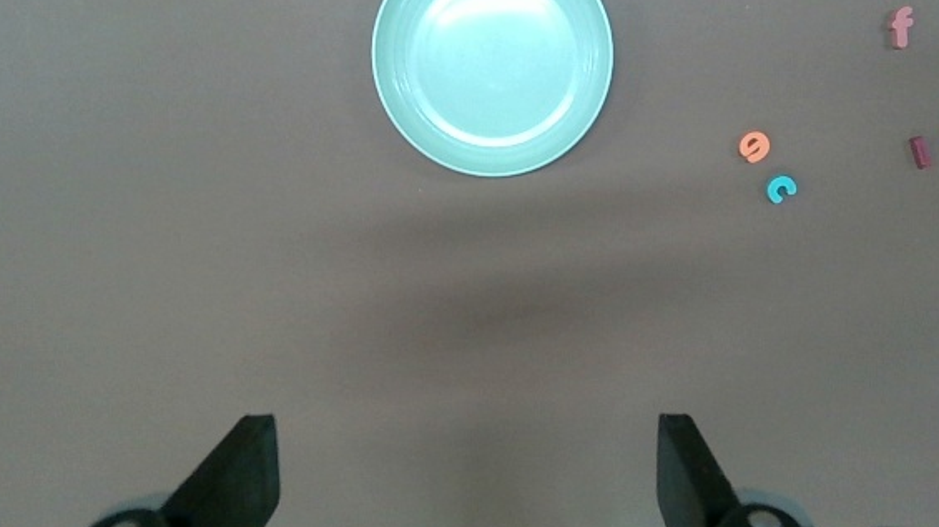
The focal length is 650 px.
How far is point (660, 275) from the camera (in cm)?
58.5
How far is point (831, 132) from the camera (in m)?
0.557
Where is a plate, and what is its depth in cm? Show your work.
Position in the image: (492, 35)
Opposite edges: (373, 54), (612, 54)
Apparent size = 612 - 373 = 239 px
True size ≈ 19.6 cm
Distance = focal length · true size / apparent size = 650 · 19.6 / 239 = 53.3 cm
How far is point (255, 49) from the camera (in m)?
0.552
